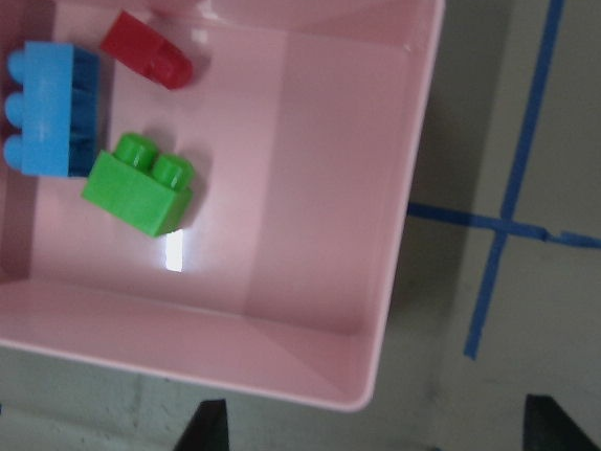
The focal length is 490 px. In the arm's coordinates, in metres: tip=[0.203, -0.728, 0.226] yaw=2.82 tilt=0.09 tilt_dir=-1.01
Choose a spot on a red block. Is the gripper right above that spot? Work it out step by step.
Red block: at (131, 42)
Going straight down, the gripper lands at: (373, 324)
Gap right in the image ≈ -0.163 m
Gap up in the image ≈ 0.186 m
Image right, in the arm's axes = (cos(yaw), sin(yaw)) = (cos(2.82), sin(2.82)) = (-0.949, 0.316)
Image up, in the arm's axes = (-sin(yaw), cos(yaw)) = (-0.316, -0.949)
Move = gap right × image right + gap up × image up = -0.163 × (-0.949, 0.316) + 0.186 × (-0.316, -0.949) = (0.096, -0.228) m
Target = tip + move = (0.203, -0.728) + (0.096, -0.228) = (0.299, -0.956) m
Length of the move = √(0.096² + (-0.228)²) = 0.247 m
Lined up (within 0.02 m)? 0.247 ≥ 0.02, so no
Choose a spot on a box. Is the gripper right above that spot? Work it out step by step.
Box: at (296, 118)
Going straight down, the gripper lands at: (373, 324)
Gap right in the image ≈ -0.054 m
Gap up in the image ≈ 0.135 m
Image right, in the arm's axes = (cos(yaw), sin(yaw)) = (cos(2.82), sin(2.82)) = (-0.949, 0.316)
Image up, in the arm's axes = (-sin(yaw), cos(yaw)) = (-0.316, -0.949)
Move = gap right × image right + gap up × image up = -0.054 × (-0.949, 0.316) + 0.135 × (-0.316, -0.949) = (0.009, -0.145) m
Target = tip + move = (0.203, -0.728) + (0.009, -0.145) = (0.212, -0.873) m
Length of the move = √(0.009² + (-0.145)²) = 0.145 m
Lined up (within 0.02 m)? 0.145 ≥ 0.02, so no
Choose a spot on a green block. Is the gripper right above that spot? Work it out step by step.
Green block: at (138, 186)
Going straight down, the gripper lands at: (373, 324)
Gap right in the image ≈ -0.163 m
Gap up in the image ≈ 0.086 m
Image right, in the arm's axes = (cos(yaw), sin(yaw)) = (cos(2.82), sin(2.82)) = (-0.949, 0.316)
Image up, in the arm's axes = (-sin(yaw), cos(yaw)) = (-0.316, -0.949)
Move = gap right × image right + gap up × image up = -0.163 × (-0.949, 0.316) + 0.086 × (-0.316, -0.949) = (0.128, -0.133) m
Target = tip + move = (0.203, -0.728) + (0.128, -0.133) = (0.331, -0.861) m
Length of the move = √(0.128² + (-0.133)²) = 0.185 m
Lined up (within 0.02 m)? 0.185 ≥ 0.02, so no
